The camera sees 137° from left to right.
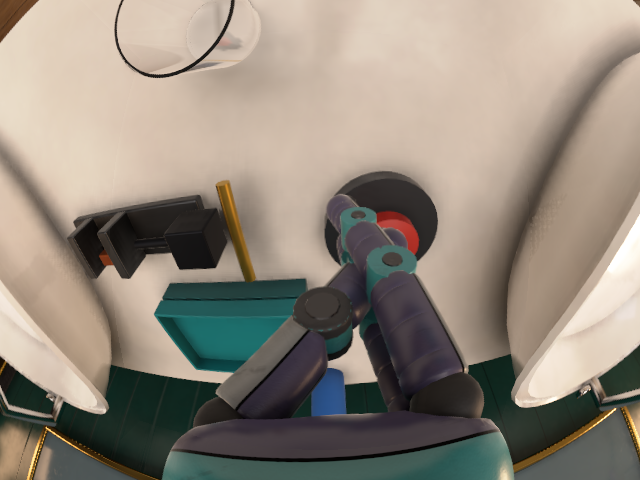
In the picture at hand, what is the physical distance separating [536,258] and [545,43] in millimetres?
223

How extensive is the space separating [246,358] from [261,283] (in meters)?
0.13

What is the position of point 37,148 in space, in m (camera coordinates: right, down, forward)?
(-0.358, -0.116, 0.186)

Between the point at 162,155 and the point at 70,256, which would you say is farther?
the point at 70,256

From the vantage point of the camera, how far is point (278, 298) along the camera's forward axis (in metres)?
0.28

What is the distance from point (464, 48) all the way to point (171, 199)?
303 mm

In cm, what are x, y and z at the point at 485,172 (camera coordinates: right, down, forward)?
(16.5, -6.7, 22.5)

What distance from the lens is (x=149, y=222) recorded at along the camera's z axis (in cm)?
23.8

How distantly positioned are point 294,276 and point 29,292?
13.10 inches

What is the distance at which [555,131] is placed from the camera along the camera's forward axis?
192 millimetres

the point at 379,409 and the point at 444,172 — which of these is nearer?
the point at 444,172

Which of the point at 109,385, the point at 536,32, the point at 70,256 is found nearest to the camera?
the point at 536,32

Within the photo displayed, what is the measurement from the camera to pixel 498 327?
1.248ft

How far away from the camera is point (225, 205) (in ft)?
0.66

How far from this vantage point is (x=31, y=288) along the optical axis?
0.18 meters

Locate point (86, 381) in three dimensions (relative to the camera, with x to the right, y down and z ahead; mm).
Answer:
(-319, 193, 228)

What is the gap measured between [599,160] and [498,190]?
118mm

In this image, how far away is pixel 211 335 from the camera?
312mm

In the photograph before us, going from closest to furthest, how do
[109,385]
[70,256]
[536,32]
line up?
[536,32]
[70,256]
[109,385]

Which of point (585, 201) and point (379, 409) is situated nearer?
point (585, 201)

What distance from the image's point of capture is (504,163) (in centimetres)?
21.8

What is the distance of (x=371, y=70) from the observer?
0.18 metres

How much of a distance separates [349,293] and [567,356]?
2.326 ft
